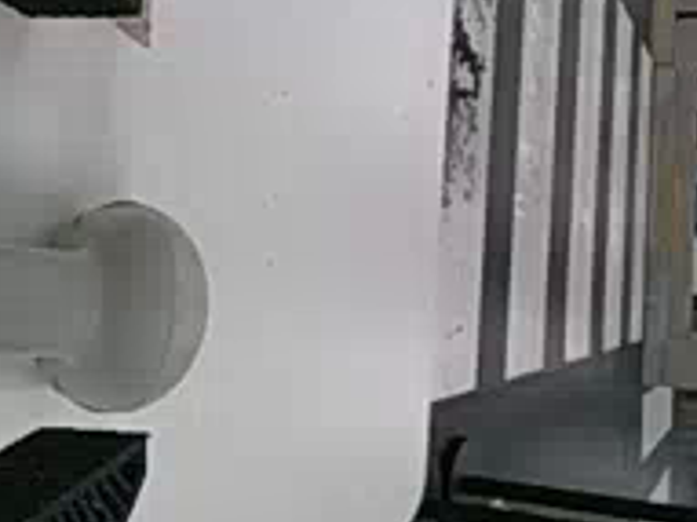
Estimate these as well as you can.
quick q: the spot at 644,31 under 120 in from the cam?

No

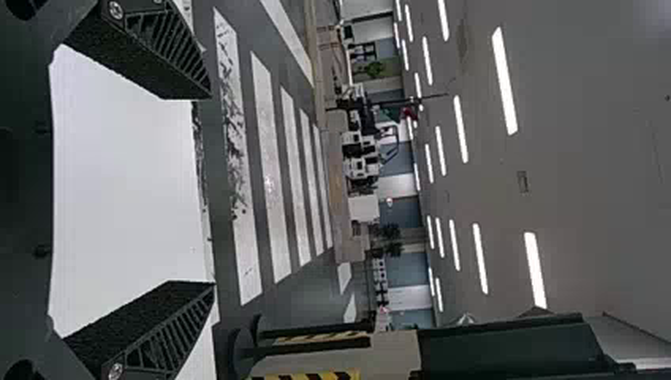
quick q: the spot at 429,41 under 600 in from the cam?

Yes

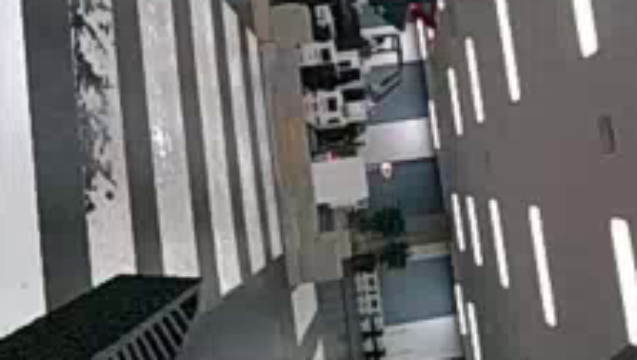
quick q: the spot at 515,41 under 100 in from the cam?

No

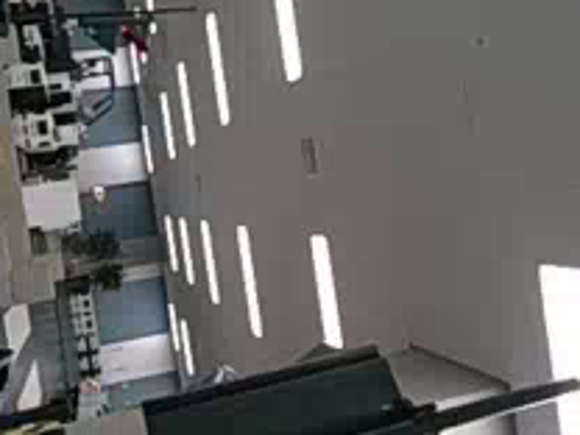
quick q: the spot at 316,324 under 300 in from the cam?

Yes

